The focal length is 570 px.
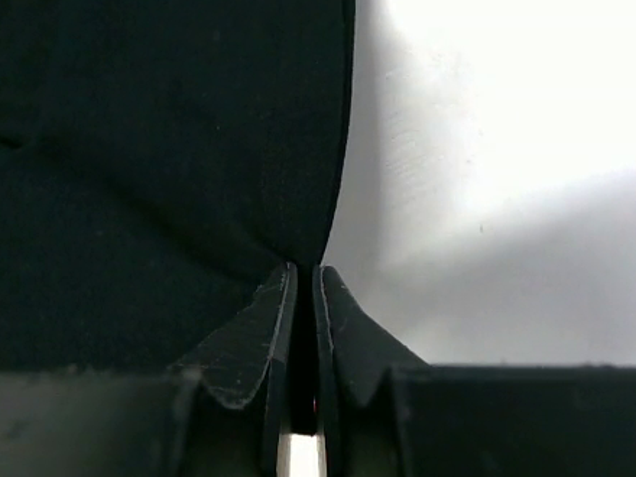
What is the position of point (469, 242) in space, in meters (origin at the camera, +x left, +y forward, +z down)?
(-0.056, 0.213, 0.001)

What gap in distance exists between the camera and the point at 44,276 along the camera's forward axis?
235mm

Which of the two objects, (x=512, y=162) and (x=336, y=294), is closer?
(x=336, y=294)

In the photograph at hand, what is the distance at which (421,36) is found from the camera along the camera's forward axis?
211mm

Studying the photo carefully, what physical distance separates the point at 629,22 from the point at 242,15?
147mm

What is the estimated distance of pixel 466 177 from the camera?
0.695ft

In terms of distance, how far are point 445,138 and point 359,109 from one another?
3.5 centimetres

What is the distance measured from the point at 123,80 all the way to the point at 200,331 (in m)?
0.108

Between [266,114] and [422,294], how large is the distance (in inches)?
3.66

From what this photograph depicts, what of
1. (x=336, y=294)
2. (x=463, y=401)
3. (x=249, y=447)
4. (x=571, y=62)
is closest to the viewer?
(x=463, y=401)

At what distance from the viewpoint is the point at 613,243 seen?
0.205 m

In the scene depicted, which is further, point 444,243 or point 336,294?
point 444,243

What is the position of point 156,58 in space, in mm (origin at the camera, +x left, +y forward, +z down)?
(67, 230, -75)

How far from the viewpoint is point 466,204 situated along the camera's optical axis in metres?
0.213

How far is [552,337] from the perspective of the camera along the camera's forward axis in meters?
0.211

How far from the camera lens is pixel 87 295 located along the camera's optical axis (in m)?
0.230

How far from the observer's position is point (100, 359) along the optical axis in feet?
0.739

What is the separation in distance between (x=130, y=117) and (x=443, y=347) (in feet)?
0.505

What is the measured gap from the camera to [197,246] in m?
0.224

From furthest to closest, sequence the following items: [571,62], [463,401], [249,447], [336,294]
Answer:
[571,62] → [336,294] → [249,447] → [463,401]

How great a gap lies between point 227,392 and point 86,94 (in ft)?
0.659

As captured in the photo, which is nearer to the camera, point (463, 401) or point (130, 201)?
point (463, 401)

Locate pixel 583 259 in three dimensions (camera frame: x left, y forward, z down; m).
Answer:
(-0.096, 0.207, 0.007)
